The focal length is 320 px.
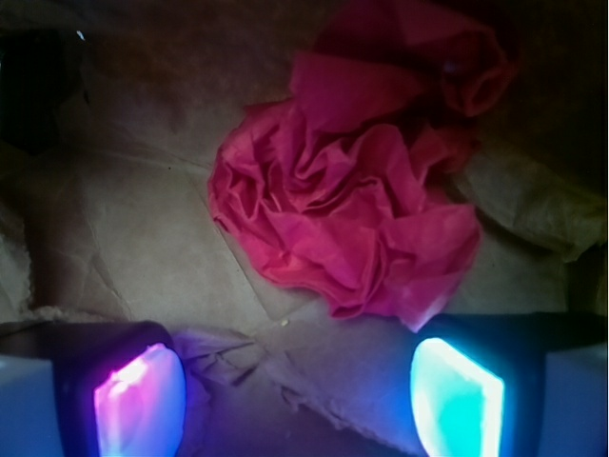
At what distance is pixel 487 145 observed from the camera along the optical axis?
0.077 m

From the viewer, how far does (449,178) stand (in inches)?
3.18

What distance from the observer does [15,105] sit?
0.080 metres

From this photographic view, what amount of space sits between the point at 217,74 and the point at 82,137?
0.045 metres

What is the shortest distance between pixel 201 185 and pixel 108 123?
33mm

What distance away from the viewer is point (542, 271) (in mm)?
79

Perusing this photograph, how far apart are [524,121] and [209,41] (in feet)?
0.272

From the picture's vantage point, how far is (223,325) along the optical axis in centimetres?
8.1

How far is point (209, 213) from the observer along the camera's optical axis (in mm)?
88

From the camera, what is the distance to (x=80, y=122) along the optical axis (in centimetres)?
8.9

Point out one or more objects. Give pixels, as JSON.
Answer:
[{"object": "red paper", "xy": [357, 220]}]

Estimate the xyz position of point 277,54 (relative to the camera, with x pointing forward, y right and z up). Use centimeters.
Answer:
(8.0, -0.3, 4.6)

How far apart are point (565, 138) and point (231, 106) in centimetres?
8.8

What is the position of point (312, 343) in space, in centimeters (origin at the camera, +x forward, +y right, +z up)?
(7.9, 0.6, -2.8)

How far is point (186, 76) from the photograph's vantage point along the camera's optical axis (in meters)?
0.085
